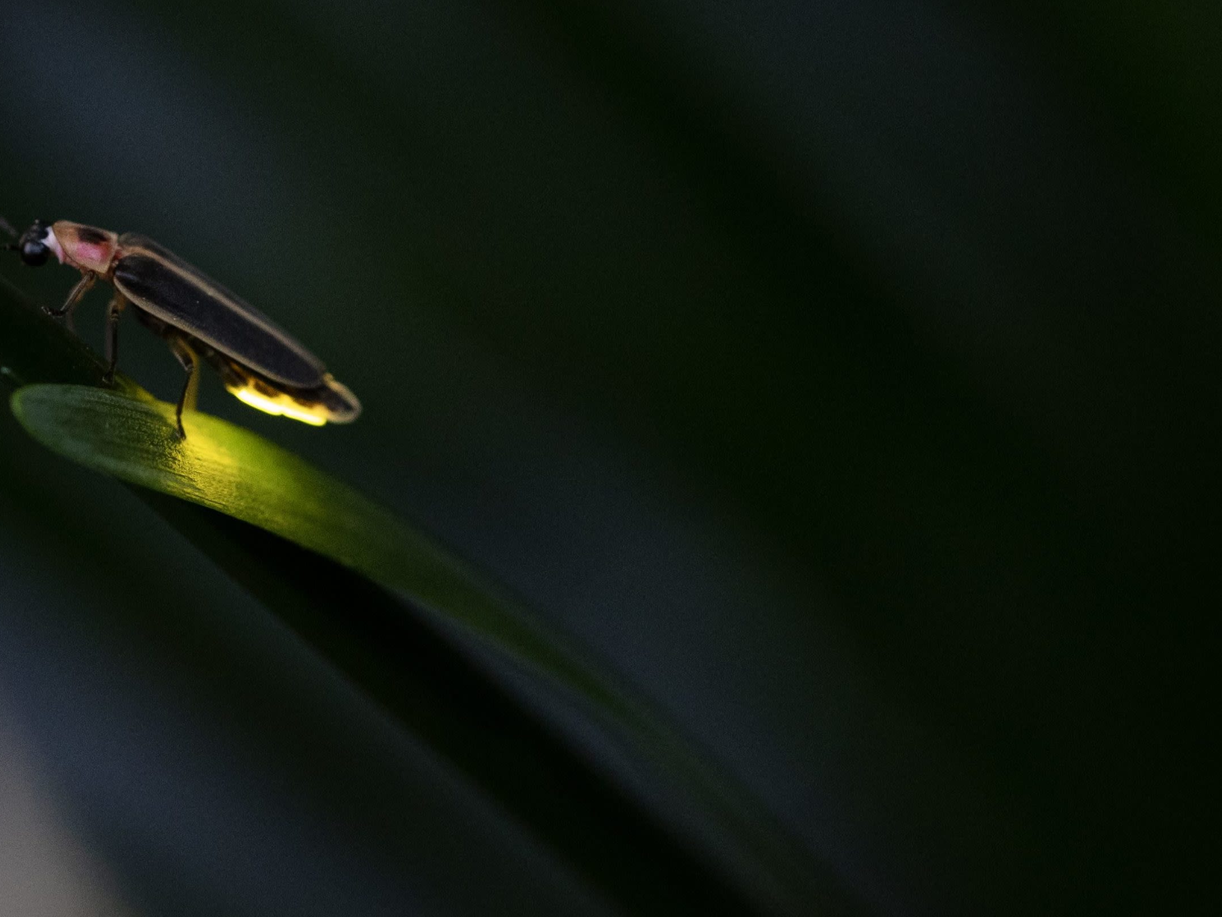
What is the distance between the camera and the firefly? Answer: 6.9 cm.
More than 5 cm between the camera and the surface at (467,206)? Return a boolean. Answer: true
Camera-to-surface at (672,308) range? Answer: Somewhere near 8.7 cm.
